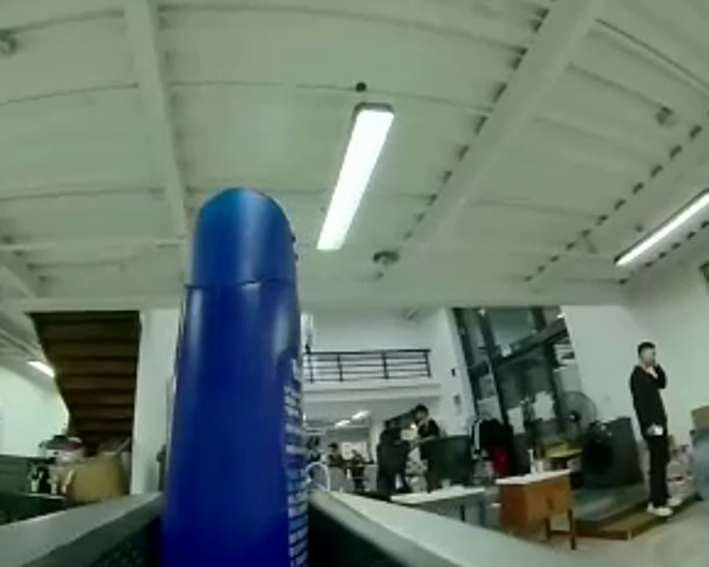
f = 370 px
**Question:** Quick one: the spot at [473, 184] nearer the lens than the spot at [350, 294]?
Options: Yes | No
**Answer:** Yes

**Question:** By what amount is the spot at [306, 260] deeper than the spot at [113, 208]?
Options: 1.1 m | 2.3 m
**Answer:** 1.1 m

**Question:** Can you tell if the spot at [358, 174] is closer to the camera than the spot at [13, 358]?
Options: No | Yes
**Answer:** Yes

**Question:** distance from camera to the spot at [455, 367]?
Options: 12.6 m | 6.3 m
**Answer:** 6.3 m

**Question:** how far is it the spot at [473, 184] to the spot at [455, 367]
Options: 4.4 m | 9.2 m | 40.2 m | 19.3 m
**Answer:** 4.4 m

